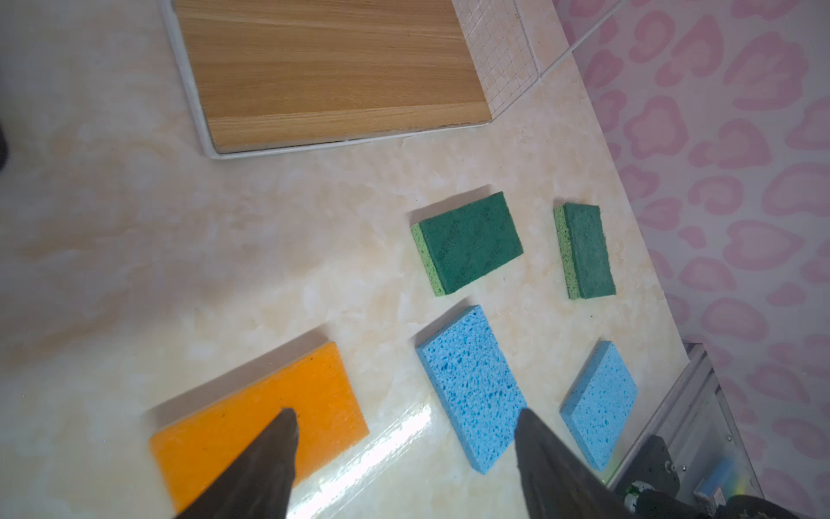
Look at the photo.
How do I reposition the tool tip sideways and up or down so it's aimed at the orange sponge seen at (194, 449)? 12.3 centimeters left, 8.4 centimeters down
From the tips of the fingers, how far is it to the green sponge seen at (468, 242)? 21.6 centimeters
What is the depth gap between the gripper fingertips and the orange sponge seen at (194, 449), along the approach direction only? 4.7 centimeters
